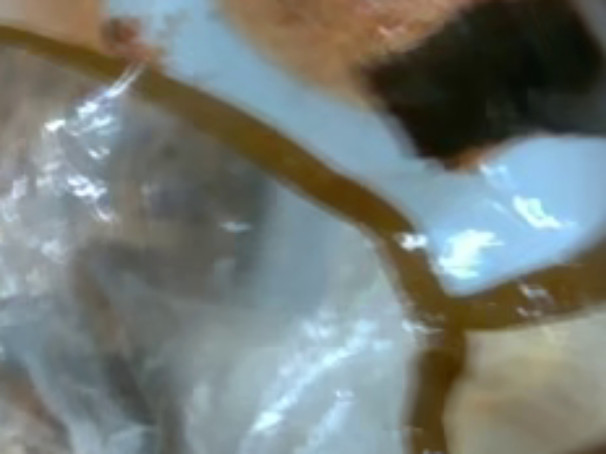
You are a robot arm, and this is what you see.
[request] Quick one: depth of the point at <69, 95>? Tell me briefly.
[reply] Close to 11.2 centimetres.
[request] Quick one: depth of the point at <346, 330>? Tell me briefly.
[reply] Close to 9.3 centimetres.
[request] Quick one: depth of the point at <521, 272>? Tell me briefly.
[reply] Close to 8.3 centimetres.
[request] Quick one: depth of the point at <466, 61>? Tell me briefly.
[reply] Close to 8.1 centimetres.
[request] Quick one: depth of the point at <142, 403>? Tell me briefly.
[reply] Close to 11.2 centimetres.
[request] Quick one: depth of the point at <562, 290>? Tell me briefly.
[reply] Close to 8.2 centimetres.
[request] How far into the scene is the point at <312, 437>, counting from the camera? Answer in a sentence.
[reply] The depth is 9.6 centimetres.
